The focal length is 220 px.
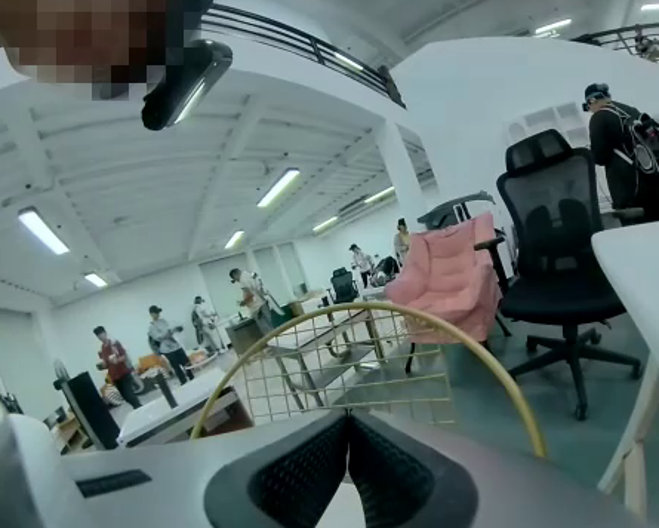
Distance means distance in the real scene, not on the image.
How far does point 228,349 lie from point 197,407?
4.417 metres

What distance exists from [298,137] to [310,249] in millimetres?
2821

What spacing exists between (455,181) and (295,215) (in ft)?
10.813

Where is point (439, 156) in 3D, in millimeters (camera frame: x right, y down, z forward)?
(1581, -1643, 2980)

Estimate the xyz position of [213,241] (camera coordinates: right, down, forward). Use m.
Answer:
(-2.525, -0.543, 4.692)

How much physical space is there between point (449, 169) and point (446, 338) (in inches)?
109.81

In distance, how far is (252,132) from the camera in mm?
2431

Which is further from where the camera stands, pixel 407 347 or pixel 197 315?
pixel 197 315

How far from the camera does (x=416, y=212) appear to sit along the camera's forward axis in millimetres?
2529

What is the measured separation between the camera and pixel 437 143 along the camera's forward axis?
2955 mm

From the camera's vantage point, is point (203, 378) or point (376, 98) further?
point (376, 98)

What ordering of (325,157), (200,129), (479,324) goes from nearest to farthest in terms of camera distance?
(479,324), (200,129), (325,157)

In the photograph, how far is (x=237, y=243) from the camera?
513.0cm

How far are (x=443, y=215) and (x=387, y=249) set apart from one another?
3.559 m

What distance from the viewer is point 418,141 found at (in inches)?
132.93

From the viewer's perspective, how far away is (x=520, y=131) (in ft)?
6.588

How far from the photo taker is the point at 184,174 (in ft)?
8.498

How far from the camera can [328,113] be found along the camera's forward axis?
2532 millimetres

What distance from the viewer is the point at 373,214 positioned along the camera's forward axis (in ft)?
18.024

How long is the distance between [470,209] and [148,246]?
17.782 ft

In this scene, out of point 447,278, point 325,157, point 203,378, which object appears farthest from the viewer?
point 325,157

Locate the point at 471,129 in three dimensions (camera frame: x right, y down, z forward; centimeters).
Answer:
(188.1, -191.3, 253.3)

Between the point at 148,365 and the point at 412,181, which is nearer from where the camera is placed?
the point at 412,181
